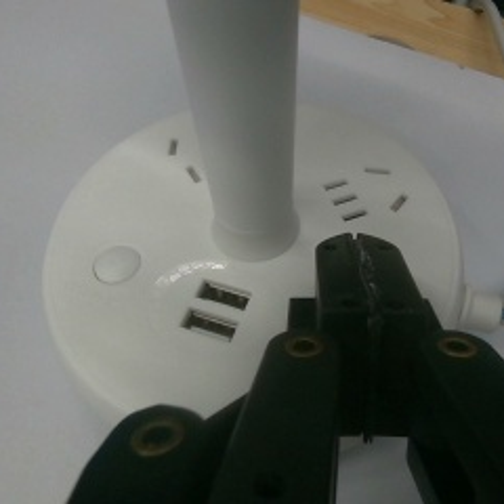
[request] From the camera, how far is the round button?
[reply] 12.2 centimeters
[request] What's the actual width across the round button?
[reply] 1.2 centimeters
